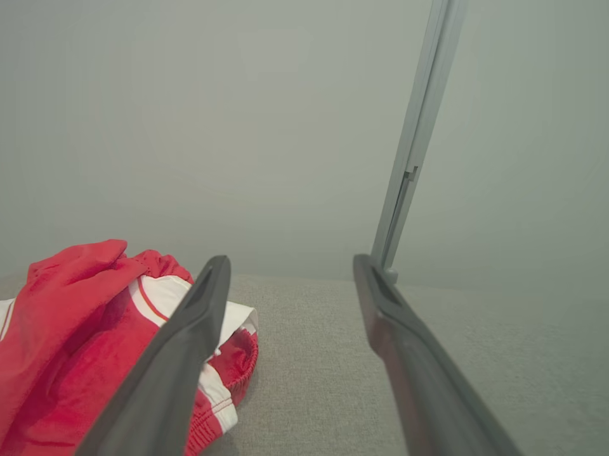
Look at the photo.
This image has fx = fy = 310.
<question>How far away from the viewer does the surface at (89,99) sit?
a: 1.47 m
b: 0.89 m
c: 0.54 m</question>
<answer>c</answer>
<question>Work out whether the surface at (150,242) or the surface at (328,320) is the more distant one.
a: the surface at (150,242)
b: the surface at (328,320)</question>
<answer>a</answer>
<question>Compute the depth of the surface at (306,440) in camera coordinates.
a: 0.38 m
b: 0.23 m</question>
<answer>b</answer>
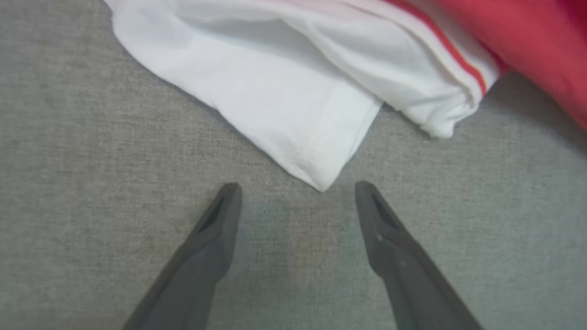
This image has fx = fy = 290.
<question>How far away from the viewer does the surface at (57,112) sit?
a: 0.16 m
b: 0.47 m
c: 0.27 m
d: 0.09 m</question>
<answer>d</answer>
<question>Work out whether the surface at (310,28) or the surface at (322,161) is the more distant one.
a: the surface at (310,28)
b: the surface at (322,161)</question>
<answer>b</answer>
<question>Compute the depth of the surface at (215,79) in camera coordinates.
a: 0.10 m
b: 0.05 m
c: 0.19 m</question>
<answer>a</answer>
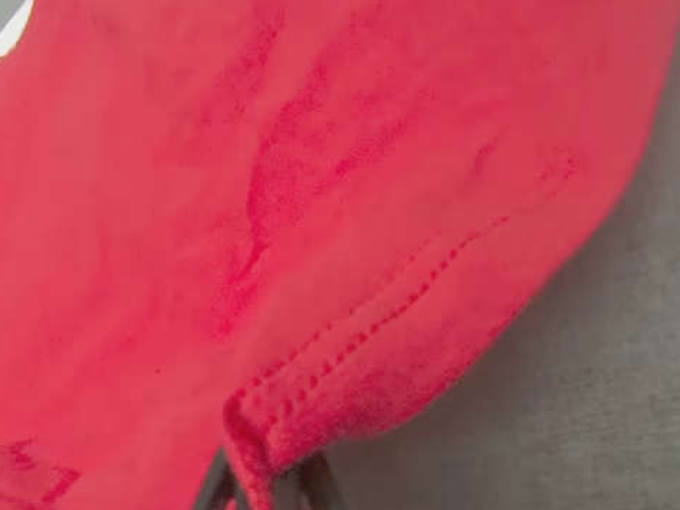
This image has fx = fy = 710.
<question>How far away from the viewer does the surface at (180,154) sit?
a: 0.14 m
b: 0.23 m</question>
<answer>b</answer>
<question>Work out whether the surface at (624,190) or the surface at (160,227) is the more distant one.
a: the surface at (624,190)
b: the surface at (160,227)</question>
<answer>b</answer>
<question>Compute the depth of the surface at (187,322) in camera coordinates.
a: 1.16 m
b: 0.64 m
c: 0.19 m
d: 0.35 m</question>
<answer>c</answer>
